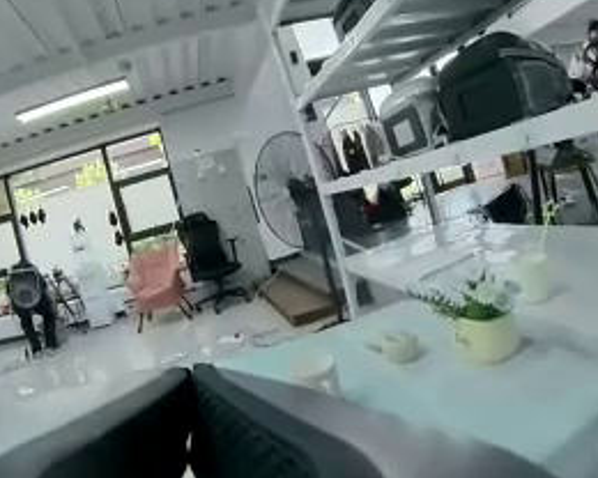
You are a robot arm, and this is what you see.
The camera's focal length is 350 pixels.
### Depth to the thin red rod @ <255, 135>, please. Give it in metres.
Not visible

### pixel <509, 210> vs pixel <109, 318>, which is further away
Pixel <109, 318>

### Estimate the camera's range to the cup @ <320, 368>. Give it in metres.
0.58 m

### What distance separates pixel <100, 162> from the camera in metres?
4.13 m

